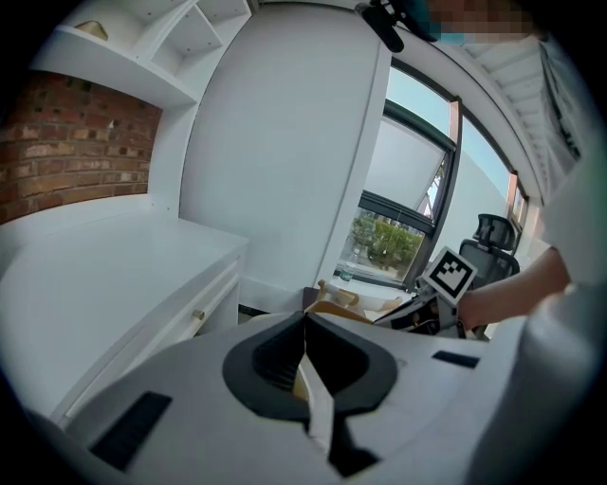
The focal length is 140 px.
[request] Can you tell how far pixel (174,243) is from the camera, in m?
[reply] That's 0.342 meters.
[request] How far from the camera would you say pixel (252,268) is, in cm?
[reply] Depth: 93.5 centimeters.
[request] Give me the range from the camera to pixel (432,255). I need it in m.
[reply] The depth is 1.135 meters.
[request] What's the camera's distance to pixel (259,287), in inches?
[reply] About 38.0 inches from the camera.
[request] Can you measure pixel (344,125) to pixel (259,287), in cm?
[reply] I get 118.2 centimeters.
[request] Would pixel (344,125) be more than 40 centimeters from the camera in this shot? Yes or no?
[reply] yes
